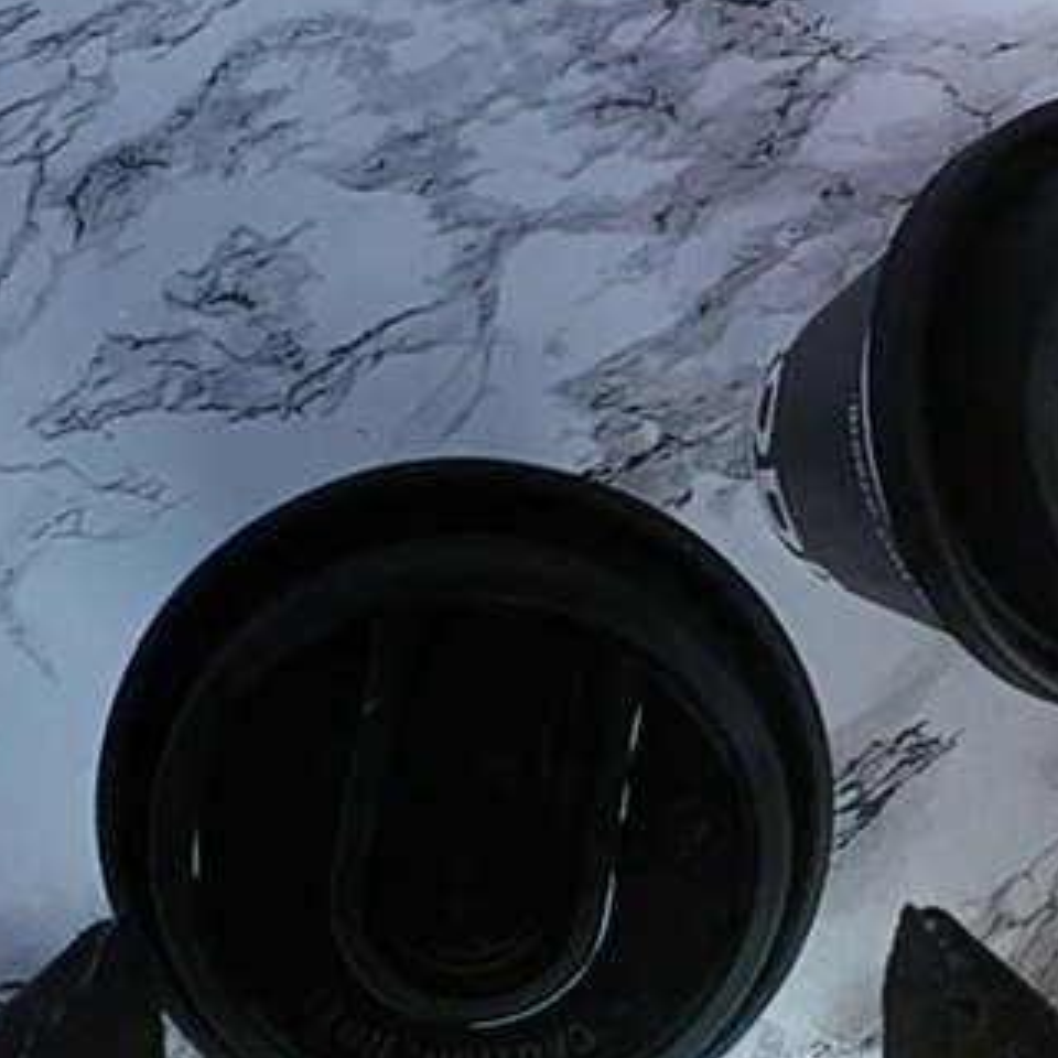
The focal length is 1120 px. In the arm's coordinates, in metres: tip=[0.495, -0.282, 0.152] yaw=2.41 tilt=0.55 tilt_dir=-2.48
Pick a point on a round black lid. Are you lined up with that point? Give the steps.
Round black lid: at (464, 768)
Where the gripper would land: (501, 912)
Error right in the picture ≈ -0.003 m
Error up in the picture ≈ 0.017 m
Picture right, in the arm's axes = (cos(yaw), sin(yaw)) = (cos(2.41), sin(2.41)) = (-0.744, 0.668)
Picture up, in the arm's axes = (-sin(yaw), cos(yaw)) = (-0.668, -0.744)
Move = error right × picture right + error up × picture up = -0.003 × (-0.744, 0.668) + 0.017 × (-0.668, -0.744) = (-0.009, -0.015) m
Target = tip + move = (0.495, -0.282) + (-0.009, -0.015) = (0.486, -0.297) m
Distance to move = √((-0.009)² + (-0.015)²) = 0.017 m
Lined up (within 0.02 m)? 0.017 < 0.02, so yes
